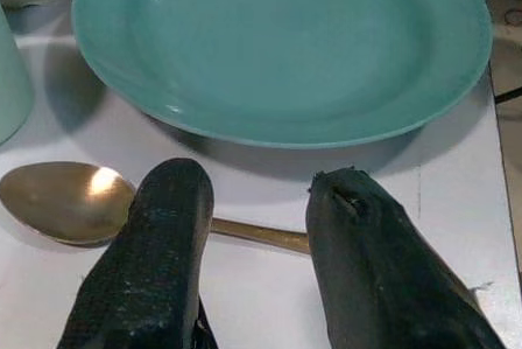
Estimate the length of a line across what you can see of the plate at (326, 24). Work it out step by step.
True size ~ 22.7 cm
Endpoints: (72, 24), (489, 24)
Size in the image = 489 - 72 = 417 px
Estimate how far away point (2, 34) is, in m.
0.225
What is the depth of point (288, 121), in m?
0.242
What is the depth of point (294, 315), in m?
0.192
